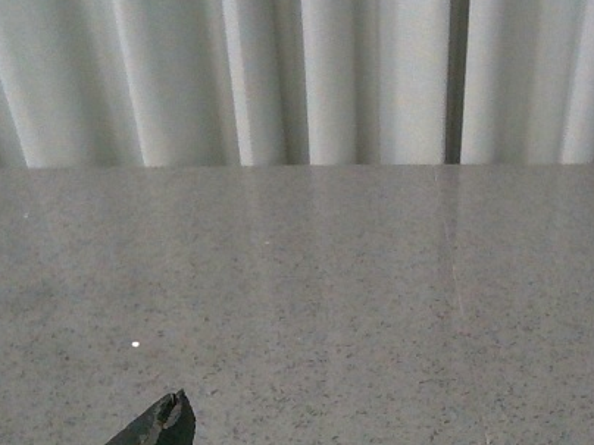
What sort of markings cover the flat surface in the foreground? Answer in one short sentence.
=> It is covered in small dark speckles.
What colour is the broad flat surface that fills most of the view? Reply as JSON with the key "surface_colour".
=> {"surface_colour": "grey"}
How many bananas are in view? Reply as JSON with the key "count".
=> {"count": 0}
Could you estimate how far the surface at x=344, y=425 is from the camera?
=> 312mm
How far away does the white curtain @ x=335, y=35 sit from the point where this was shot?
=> 658mm
